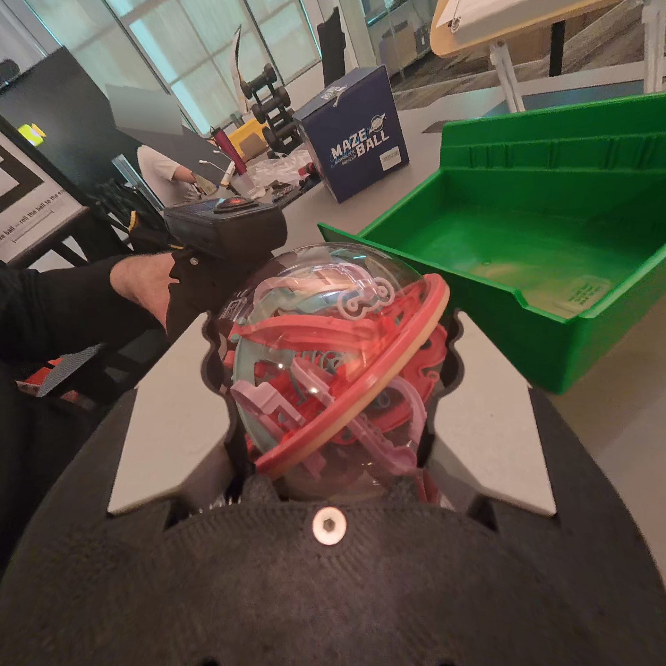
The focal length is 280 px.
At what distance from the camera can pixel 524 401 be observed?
0.262 feet

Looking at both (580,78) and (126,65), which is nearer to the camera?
(580,78)

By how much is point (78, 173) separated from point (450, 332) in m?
3.958

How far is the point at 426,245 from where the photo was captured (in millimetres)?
377

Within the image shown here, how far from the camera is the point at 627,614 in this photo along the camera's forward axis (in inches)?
1.70

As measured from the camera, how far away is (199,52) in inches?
149.97

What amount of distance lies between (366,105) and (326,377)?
0.577 metres

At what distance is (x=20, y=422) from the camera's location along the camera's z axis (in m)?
0.269

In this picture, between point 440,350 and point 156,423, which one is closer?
point 156,423

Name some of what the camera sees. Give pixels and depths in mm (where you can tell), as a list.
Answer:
- grey table [594,450]
- maze ball [324,364]: 124 mm
- person [158,173]: 1786 mm
- green plastic bin [504,252]: 307 mm
- dumbbell rack [270,104]: 1120 mm
- dark blue box [357,144]: 539 mm

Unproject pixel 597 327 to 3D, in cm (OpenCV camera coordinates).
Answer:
(13.7, -0.3, 14.5)

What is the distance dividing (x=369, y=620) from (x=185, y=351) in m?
0.088

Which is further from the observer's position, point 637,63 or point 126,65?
point 126,65

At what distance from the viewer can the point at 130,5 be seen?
3.385 meters

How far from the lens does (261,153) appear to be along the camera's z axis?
1597mm

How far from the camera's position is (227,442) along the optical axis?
6.8 cm

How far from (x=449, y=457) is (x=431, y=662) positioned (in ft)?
0.116

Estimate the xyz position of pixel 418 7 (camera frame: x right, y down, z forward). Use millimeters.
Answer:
(1228, -4657, 3997)
